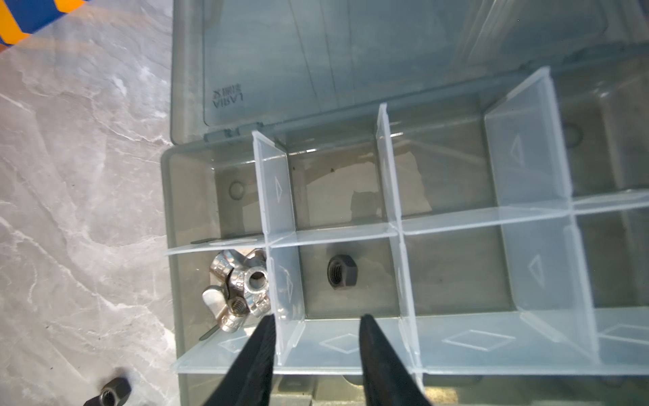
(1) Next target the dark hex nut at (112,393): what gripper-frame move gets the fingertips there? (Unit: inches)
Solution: left by 7.3 / down by 6.2 / forward by 2.0
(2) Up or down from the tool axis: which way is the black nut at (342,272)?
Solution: down
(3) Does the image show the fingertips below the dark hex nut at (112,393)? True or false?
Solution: false
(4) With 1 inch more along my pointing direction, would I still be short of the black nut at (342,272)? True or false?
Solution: true
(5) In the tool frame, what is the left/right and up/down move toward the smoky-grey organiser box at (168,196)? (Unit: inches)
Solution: left by 3.9 / up by 0.7
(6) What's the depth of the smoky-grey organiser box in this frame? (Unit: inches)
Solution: 6.1
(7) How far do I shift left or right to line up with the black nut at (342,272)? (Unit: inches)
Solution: right by 0.8
